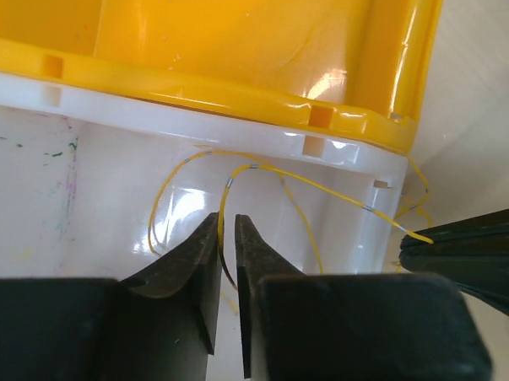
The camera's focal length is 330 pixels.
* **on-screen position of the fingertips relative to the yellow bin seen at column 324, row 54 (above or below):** below
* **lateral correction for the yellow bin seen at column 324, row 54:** right
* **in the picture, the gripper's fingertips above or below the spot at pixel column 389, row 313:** above
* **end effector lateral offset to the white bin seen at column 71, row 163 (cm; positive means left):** 8.6
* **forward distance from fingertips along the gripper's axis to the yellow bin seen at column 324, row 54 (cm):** 8.4
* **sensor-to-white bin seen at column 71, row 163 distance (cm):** 17.7
